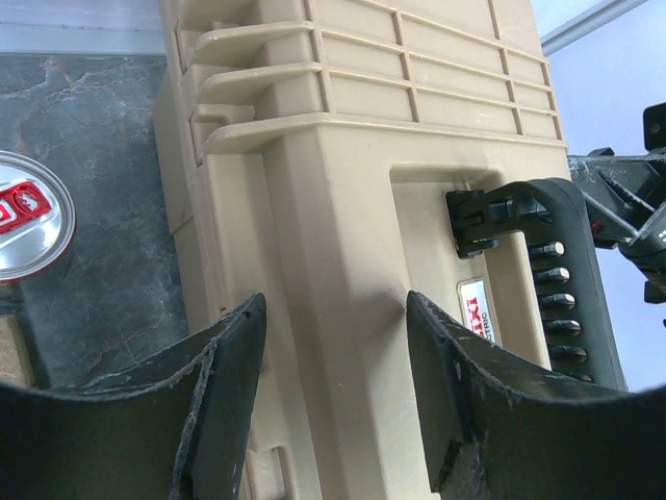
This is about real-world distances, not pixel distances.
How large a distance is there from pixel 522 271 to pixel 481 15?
14.1 cm

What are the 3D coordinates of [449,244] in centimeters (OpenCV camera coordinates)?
(5.3, -0.3, 19.9)

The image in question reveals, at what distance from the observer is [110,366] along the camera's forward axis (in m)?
0.282

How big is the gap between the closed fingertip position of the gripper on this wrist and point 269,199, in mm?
46

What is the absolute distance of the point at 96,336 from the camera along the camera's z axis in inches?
11.00

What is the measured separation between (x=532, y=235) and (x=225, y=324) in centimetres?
12.4

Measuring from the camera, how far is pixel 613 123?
2.220ft

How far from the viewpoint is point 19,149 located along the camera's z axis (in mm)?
270

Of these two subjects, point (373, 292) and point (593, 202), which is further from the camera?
point (593, 202)

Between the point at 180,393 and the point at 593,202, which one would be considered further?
the point at 593,202

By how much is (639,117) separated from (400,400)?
0.735m

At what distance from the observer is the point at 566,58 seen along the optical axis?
2.313 feet

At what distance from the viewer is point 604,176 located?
0.296 metres

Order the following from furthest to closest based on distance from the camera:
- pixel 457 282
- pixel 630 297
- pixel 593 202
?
1. pixel 630 297
2. pixel 593 202
3. pixel 457 282

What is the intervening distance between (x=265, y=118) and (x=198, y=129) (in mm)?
25

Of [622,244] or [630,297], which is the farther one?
[630,297]

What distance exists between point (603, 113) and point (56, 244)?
800 mm

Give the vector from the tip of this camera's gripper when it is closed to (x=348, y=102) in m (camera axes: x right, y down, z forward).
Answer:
(0.005, -0.074, 0.001)

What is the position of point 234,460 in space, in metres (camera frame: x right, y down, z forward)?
(-0.028, 0.056, 0.107)

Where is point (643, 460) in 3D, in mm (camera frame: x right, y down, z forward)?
(29, 20, 39)

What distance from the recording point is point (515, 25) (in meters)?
0.240

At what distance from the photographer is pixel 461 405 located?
83mm

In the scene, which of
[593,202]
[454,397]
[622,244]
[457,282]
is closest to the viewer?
[454,397]

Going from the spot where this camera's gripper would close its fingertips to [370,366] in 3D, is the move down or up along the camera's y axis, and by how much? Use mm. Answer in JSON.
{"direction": "down", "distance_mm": 19}

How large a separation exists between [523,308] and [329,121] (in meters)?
0.136

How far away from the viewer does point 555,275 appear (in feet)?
0.518

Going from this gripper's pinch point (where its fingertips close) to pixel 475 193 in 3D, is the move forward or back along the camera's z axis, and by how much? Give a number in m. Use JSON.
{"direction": "forward", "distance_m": 0.042}
